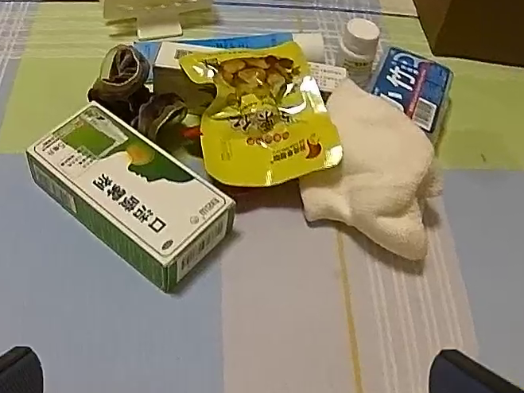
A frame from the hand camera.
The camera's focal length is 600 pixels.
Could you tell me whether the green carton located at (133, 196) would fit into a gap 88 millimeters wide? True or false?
True.

